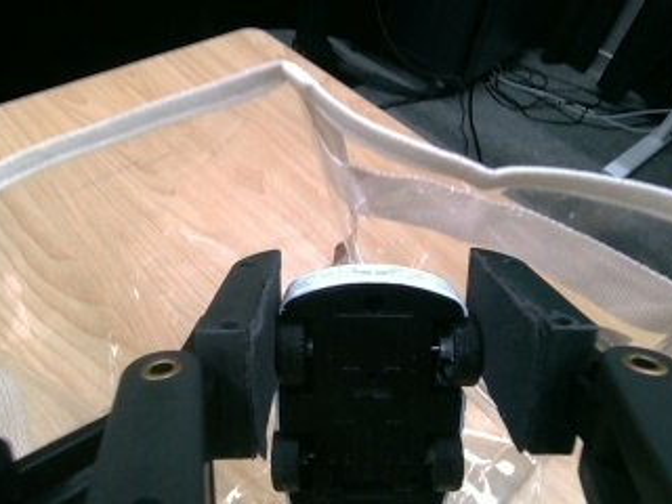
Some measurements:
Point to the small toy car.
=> 368,395
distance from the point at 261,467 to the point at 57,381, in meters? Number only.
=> 0.140
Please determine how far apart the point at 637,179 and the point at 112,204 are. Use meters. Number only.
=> 1.641
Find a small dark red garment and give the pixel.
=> not in this picture
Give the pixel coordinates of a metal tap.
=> not in view
